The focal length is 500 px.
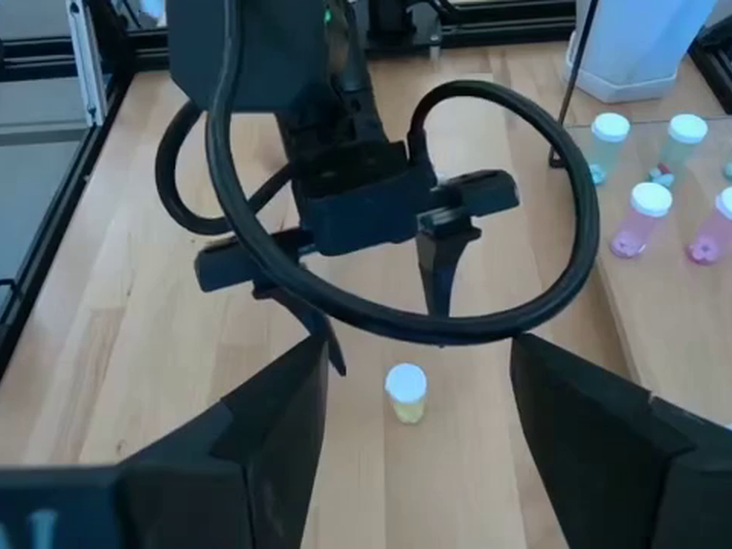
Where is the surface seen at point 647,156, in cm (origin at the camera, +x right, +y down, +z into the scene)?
(25.8, -10.8, 43.9)

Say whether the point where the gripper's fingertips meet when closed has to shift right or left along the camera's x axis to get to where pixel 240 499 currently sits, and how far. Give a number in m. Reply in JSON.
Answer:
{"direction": "left", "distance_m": 0.028}

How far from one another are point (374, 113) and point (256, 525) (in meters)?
0.225

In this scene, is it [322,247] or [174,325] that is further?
[174,325]

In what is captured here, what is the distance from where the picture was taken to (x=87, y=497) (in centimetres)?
3.5

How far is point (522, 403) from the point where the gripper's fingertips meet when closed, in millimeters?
23

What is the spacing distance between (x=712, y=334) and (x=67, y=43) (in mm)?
837

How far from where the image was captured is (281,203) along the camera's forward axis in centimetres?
51.5

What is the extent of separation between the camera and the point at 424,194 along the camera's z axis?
217 millimetres

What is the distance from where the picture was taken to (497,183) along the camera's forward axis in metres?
0.264

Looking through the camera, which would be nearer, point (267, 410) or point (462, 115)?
point (267, 410)

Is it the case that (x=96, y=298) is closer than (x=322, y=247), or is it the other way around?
(x=322, y=247)

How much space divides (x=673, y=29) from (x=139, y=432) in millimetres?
609

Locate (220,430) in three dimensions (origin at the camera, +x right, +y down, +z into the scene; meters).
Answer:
(-0.019, 0.020, 0.064)

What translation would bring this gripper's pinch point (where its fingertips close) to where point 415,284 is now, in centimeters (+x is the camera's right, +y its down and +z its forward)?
(3.1, -0.8, 33.4)

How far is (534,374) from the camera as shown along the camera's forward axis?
9.6 centimetres

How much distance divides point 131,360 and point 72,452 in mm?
81

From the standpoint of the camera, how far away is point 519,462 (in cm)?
35.0

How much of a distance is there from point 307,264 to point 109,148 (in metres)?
0.317

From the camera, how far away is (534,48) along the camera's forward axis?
621 mm

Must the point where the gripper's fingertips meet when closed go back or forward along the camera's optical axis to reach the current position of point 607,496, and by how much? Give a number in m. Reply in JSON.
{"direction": "back", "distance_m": 0.036}

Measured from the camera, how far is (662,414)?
0.067 m

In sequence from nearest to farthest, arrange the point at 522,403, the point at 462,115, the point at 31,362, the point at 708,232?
the point at 522,403 < the point at 708,232 < the point at 31,362 < the point at 462,115

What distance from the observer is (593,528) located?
76 millimetres

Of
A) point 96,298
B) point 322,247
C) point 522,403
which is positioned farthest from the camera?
point 96,298

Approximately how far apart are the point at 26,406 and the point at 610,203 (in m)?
0.522

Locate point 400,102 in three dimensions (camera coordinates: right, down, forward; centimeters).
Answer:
(4.2, -20.6, 58.8)
